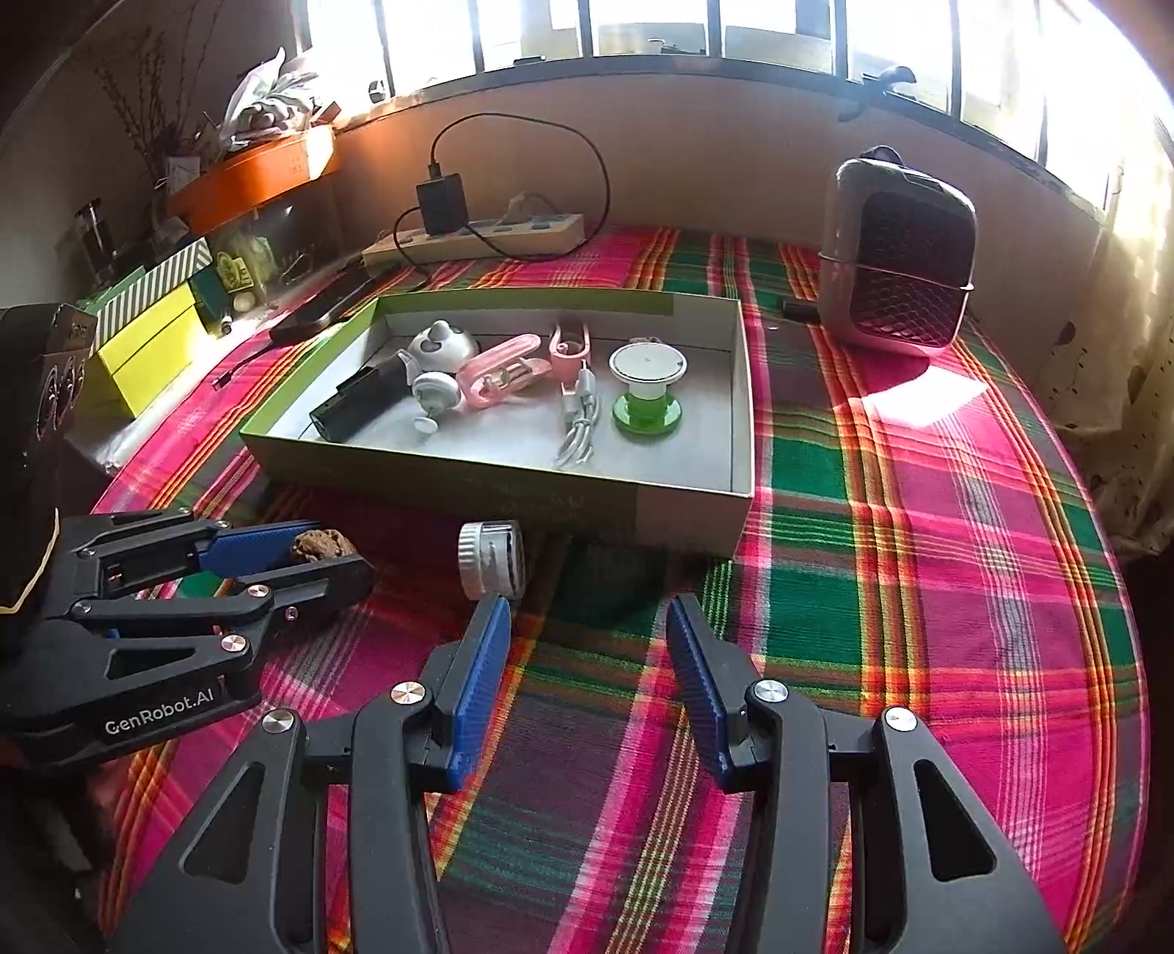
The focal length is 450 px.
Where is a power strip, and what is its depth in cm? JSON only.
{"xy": [471, 243], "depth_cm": 40.5}
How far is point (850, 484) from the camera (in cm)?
18.0
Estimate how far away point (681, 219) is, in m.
0.443
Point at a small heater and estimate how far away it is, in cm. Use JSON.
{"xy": [899, 256], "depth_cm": 19.9}
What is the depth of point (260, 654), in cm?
9.1
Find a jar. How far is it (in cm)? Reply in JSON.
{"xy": [489, 561], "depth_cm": 13.9}
